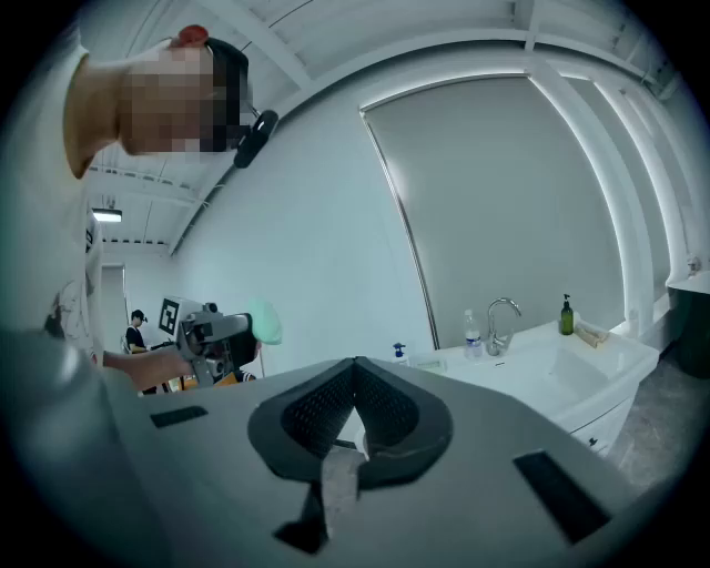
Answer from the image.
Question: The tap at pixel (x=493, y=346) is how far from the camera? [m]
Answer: Estimated at 0.574 metres.

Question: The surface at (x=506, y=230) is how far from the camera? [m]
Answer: Estimated at 0.726 metres.

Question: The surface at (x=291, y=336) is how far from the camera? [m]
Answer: Estimated at 1.110 metres.

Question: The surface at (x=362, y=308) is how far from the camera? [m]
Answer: Estimated at 0.896 metres.

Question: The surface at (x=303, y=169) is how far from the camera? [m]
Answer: Estimated at 1.038 metres.

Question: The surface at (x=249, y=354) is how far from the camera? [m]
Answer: Estimated at 0.243 metres.

